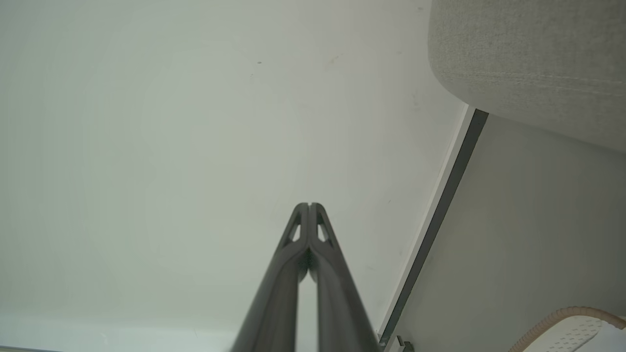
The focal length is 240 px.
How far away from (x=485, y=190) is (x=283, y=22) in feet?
2.109

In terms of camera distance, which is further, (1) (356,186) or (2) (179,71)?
(1) (356,186)

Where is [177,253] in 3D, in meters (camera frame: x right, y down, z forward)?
(-0.447, 0.192, 0.785)

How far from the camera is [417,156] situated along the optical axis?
0.662 m

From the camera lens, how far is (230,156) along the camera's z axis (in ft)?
2.104

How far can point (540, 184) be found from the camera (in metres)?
0.477

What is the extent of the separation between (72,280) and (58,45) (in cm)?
76.4

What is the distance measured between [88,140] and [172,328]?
0.775m

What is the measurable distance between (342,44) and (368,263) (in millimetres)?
667

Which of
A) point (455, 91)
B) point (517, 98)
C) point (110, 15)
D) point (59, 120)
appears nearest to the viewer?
point (517, 98)

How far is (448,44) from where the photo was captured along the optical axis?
0.895 ft

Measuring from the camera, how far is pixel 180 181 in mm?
669

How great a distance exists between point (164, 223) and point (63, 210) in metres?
0.295

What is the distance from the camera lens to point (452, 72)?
28.8 cm

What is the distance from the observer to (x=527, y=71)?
18.5 centimetres

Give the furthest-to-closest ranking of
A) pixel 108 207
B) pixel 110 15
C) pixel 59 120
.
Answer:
pixel 108 207 > pixel 59 120 > pixel 110 15

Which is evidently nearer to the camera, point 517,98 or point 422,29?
point 517,98

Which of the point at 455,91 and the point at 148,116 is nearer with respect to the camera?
the point at 455,91

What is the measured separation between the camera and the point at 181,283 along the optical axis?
0.847m

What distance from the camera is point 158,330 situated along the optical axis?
95.9cm

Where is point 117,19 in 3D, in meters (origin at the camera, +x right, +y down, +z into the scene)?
(-0.417, -0.378, 0.484)

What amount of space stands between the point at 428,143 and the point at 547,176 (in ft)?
0.866

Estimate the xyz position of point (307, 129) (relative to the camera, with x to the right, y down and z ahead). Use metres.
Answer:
(-0.011, -0.170, 0.616)
